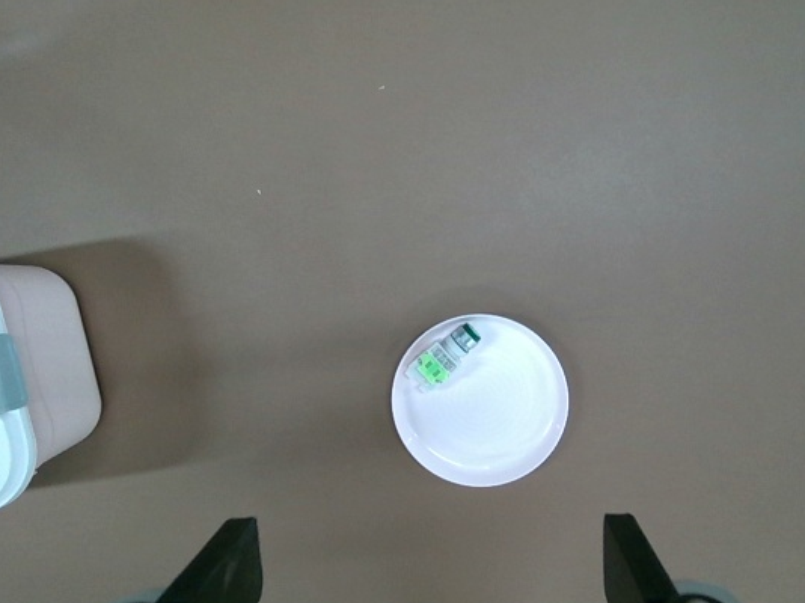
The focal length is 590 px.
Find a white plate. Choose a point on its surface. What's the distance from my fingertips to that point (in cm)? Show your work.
Where the fingertips would meet: at (432, 526), depth ~ 16.4 cm
White plate: at (489, 425), depth ~ 62.6 cm
Ahead = object depth - fingertip depth = 62.6 - 16.4 = 46.2 cm
Right of the fingertips ~ 3.1 cm
Down from the fingertips ~ 6.0 cm
Straight-line distance = sqrt(ahead**2 + right**2 + down**2) = sqrt(46.2**2 + 3.1**2 + 6.0**2) = 46.7 cm
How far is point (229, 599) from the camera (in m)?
0.13
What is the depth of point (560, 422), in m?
0.61
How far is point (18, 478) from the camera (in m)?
0.49
